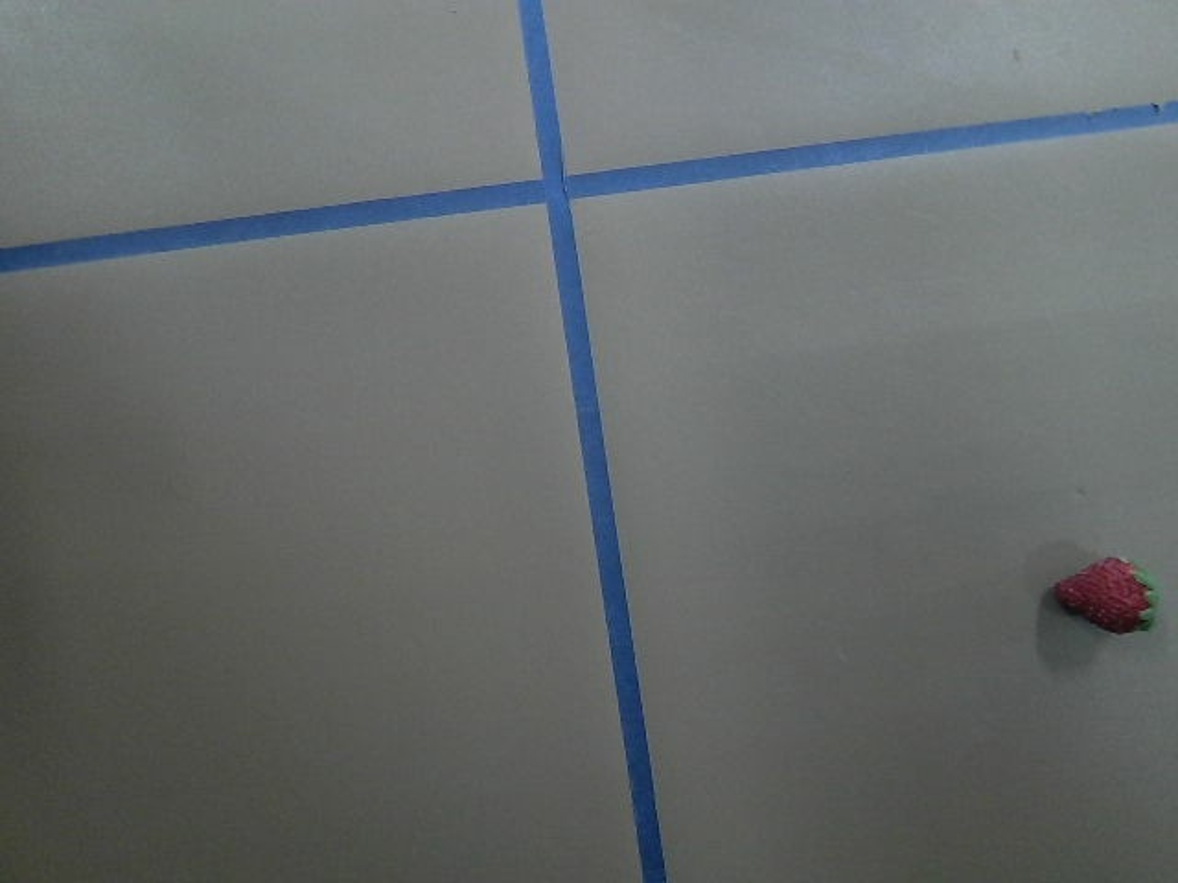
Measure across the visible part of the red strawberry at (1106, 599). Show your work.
Physical size ~ 2.8 cm
Opposite edges: (1093, 623), (1128, 562)
Apparent size = sqrt((1128 - 1093)**2 + (623 - 562)**2) = 70 px
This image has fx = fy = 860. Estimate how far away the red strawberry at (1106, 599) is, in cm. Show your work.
Distance = focal length * physical size / apparent size = 860 * 2.8 / 70 = 34.4 cm
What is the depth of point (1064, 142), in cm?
37.0
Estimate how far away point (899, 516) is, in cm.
36.6
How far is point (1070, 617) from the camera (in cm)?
36.9
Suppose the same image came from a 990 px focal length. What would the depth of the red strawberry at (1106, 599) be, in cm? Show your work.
Distance = focal length * physical size / apparent size = 990 * 2.8 / 70 = 39.6 cm
